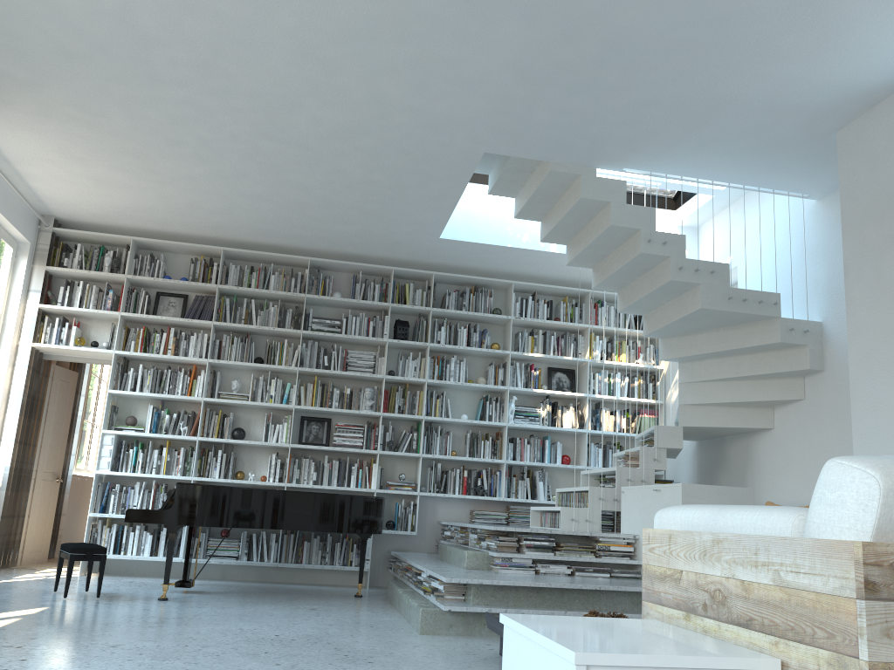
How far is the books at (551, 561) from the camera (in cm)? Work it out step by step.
Edges: (530, 561), (567, 561)
Actual size: about 26.7 cm
Size in pixels = 567 - 530 = 37 px
Focal length: about 770 px
Depth = focal length * actual size / size in pixels = 770 * 26.7 / 37 = 555.6 cm
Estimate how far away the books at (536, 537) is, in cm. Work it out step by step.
Edges: (519, 535), (554, 537)
Actual size: about 26.0 cm
Size in pixels = sqrt((554 - 519)^2 + (537 - 535)^2) = 35 px
Depth = focal length * actual size / size in pixels = 770 * 26.0 / 35 = 572.0 cm
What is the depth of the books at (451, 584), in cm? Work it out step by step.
Edges: (438, 583), (465, 586)
Actual size: about 18.1 cm
Size in pixels = sqrt((465 - 438)^2 + (586 - 583)^2) = 27 px
Depth = focal length * actual size / size in pixels = 770 * 18.1 / 27 = 516.2 cm
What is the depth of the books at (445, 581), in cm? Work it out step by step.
Edges: (432, 579), (463, 585)
Actual size: about 20.8 cm
Size in pixels = sqrt((463 - 432)^2 + (585 - 579)^2) = 32 px
Depth = focal length * actual size / size in pixels = 770 * 20.8 / 32 = 500.5 cm
